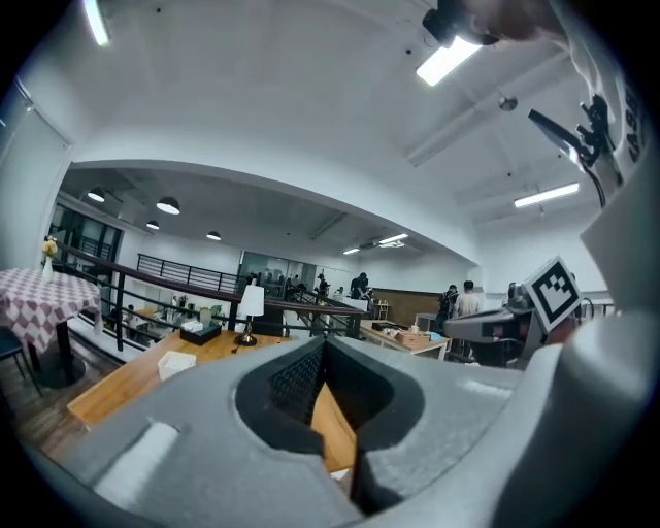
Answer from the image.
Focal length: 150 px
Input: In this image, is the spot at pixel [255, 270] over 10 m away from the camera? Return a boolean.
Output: False
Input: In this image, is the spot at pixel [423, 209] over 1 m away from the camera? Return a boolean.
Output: True
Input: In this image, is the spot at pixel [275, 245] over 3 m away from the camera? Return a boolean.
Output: True
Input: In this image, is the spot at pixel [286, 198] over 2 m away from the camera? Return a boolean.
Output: True
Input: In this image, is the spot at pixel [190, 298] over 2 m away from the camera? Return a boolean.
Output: True
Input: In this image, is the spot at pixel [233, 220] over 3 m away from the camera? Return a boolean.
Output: True
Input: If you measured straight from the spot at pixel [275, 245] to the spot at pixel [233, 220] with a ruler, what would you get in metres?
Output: 1.98 m
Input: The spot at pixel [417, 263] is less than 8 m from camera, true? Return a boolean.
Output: True
